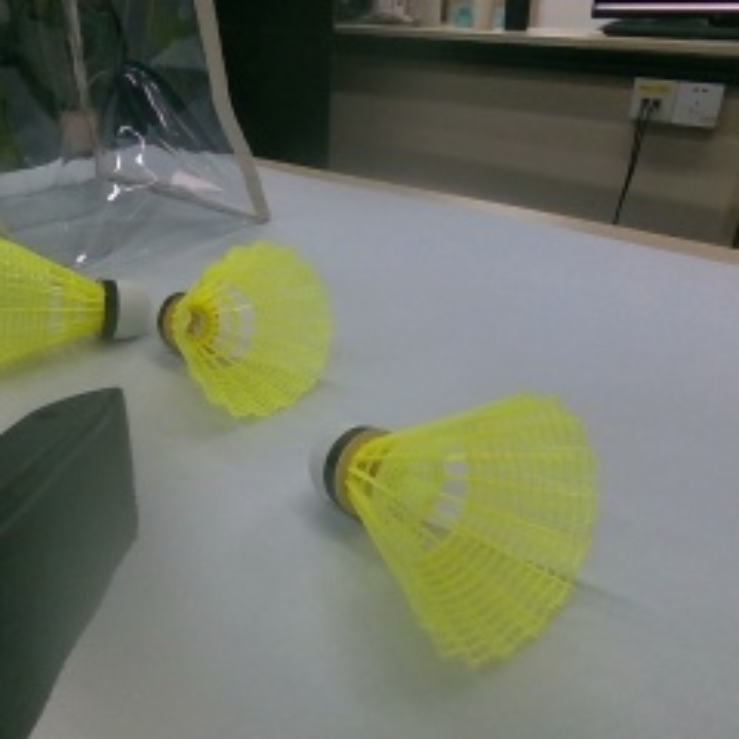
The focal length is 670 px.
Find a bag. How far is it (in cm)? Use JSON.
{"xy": [26, 115], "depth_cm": 36.0}
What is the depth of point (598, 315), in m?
0.337
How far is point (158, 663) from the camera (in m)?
0.160
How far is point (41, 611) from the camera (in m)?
0.064
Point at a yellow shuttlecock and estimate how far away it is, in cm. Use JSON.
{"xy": [466, 488], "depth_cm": 19.8}
